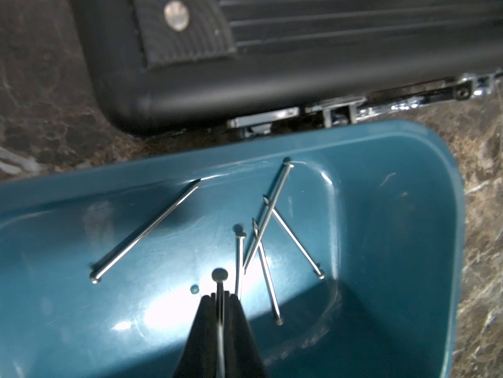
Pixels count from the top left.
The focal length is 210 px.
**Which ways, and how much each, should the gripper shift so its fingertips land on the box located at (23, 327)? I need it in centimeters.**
10.2 cm to the left, then 2.2 cm down, then 0.4 cm forward.

